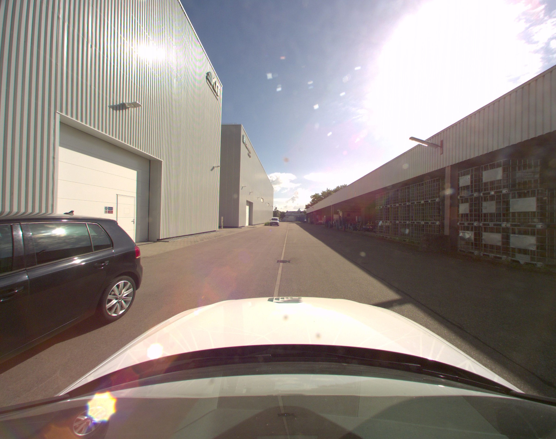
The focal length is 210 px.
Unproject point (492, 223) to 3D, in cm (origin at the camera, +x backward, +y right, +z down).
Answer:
(-752, 761, 17)

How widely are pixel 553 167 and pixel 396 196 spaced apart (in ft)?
29.5

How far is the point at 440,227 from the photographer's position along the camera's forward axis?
11.4 m

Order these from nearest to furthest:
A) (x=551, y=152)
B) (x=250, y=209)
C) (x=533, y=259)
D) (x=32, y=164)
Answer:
(x=32, y=164) < (x=533, y=259) < (x=551, y=152) < (x=250, y=209)

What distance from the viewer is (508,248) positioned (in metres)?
8.02

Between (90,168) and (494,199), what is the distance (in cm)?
1499

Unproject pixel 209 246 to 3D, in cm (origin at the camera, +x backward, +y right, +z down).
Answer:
(-998, -345, 134)

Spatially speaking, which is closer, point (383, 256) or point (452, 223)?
point (383, 256)

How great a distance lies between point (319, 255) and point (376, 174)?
1227cm

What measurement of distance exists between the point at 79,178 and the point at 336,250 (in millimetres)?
10559

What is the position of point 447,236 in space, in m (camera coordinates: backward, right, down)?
(-9.21, 7.35, 0.80)

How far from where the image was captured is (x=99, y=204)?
27.5 ft

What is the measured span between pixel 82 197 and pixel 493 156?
2065 centimetres

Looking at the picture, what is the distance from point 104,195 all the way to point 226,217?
813 inches

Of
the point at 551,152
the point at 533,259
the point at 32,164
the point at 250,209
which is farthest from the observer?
the point at 250,209

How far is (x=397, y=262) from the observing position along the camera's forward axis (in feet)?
22.7

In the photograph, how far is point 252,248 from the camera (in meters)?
10.2

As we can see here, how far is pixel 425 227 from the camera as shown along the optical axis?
1138 centimetres

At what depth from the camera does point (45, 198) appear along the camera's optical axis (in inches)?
235

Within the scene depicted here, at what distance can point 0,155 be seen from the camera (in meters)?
5.04

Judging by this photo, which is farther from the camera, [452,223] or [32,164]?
[452,223]

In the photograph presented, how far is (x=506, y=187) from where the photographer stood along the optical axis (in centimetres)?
707
